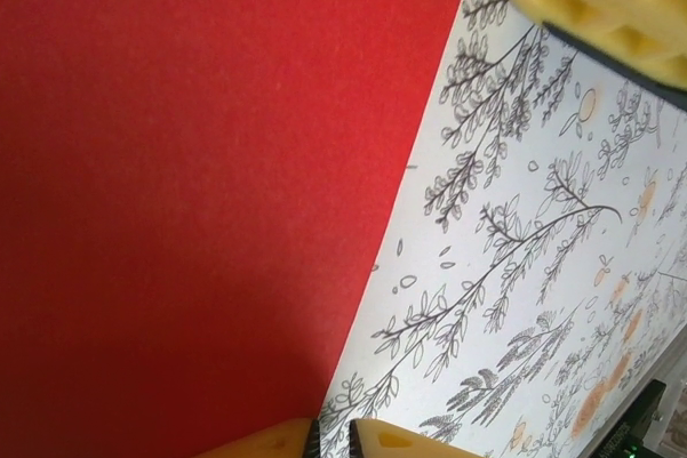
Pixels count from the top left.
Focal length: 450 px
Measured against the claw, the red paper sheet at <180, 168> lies left.
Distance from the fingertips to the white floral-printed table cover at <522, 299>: 3 inches.
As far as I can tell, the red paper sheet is 2 inches from the camera.
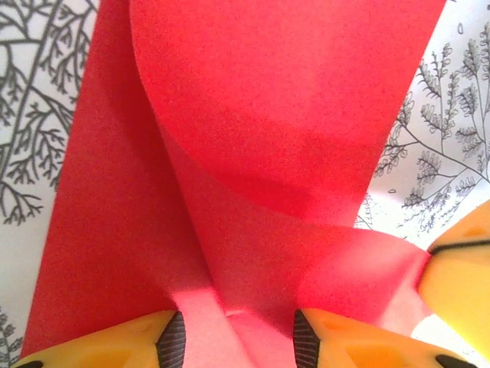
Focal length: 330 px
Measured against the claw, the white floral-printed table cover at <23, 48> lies left.
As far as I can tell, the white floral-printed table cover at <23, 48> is 2 inches from the camera.
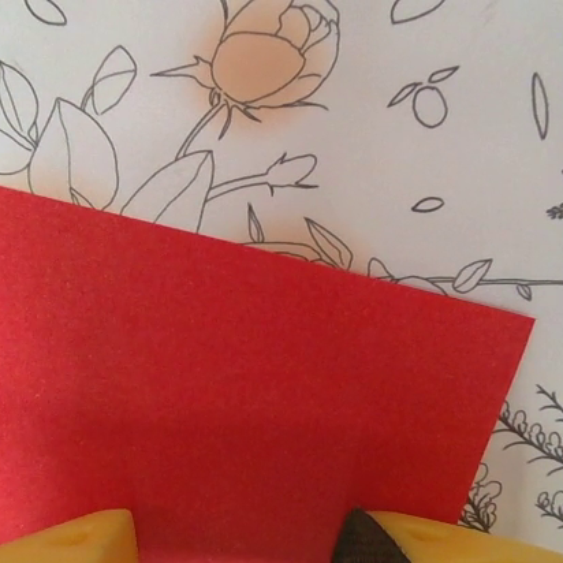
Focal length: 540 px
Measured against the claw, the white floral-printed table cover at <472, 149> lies right.
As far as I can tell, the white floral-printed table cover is 3 inches from the camera.
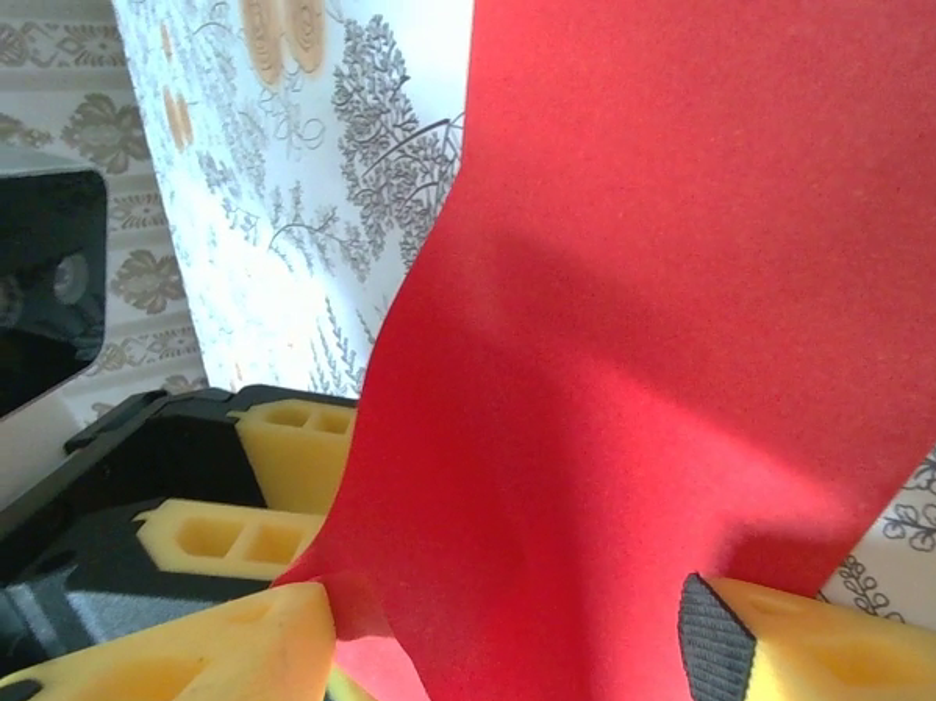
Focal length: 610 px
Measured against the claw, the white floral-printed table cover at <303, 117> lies left.
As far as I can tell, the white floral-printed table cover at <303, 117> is 7 inches from the camera.
